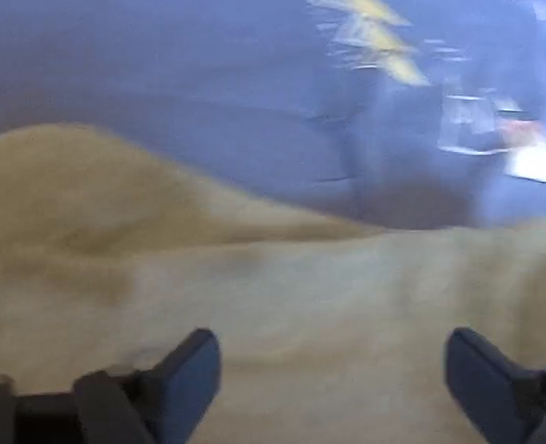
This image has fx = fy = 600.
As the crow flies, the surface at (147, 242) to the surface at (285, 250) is 2 in.
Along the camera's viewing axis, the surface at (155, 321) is 8 in out.
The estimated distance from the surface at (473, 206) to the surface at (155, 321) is 9 in.
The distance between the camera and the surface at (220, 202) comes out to 10 in.
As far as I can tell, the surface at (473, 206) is 15 in from the camera.
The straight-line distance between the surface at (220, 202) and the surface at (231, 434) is 4 in.
